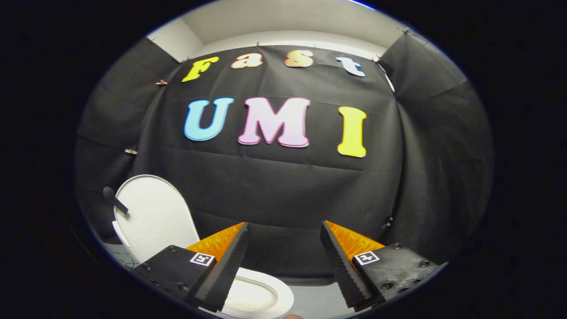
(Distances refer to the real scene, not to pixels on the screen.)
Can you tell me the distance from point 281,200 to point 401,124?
2.929ft

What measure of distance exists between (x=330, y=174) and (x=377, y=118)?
0.489 m

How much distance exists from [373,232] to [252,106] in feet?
3.565

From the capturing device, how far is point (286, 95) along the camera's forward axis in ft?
2.433

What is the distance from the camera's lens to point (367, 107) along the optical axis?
2.329ft

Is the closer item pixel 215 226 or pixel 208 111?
pixel 215 226

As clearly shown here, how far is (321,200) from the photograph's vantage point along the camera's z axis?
0.673 m

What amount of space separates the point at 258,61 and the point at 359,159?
3.403 ft

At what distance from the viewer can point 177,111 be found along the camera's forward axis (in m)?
0.780

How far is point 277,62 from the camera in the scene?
780 millimetres

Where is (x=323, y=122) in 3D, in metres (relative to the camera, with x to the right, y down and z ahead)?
(0.188, -0.256, 0.713)

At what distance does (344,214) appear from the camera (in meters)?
0.659

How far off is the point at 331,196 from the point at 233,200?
0.491m

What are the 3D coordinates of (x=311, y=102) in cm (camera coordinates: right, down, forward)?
(13.6, -39.9, 72.9)

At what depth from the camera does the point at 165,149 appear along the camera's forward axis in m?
0.747

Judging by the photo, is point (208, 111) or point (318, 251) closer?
point (318, 251)

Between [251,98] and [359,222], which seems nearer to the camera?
[359,222]

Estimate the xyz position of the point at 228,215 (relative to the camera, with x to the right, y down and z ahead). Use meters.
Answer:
(-0.306, 0.299, 0.678)

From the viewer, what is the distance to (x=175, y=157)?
2.411 ft

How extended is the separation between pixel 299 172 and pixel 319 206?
0.709 ft

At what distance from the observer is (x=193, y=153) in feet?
2.395
